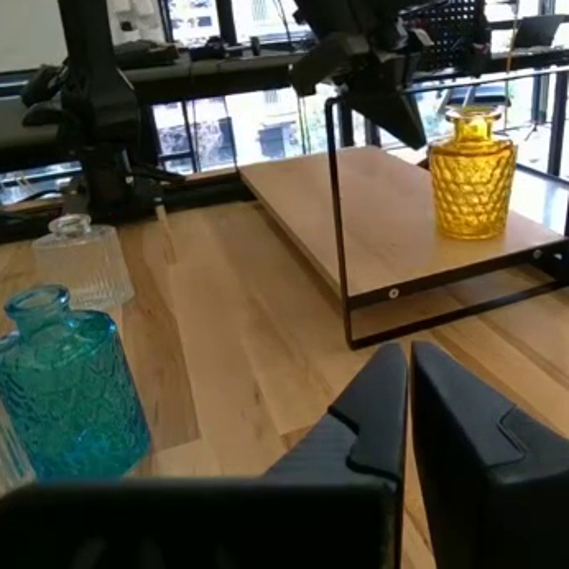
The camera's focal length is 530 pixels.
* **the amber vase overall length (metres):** 0.11
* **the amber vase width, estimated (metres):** 0.07
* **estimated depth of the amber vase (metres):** 0.43
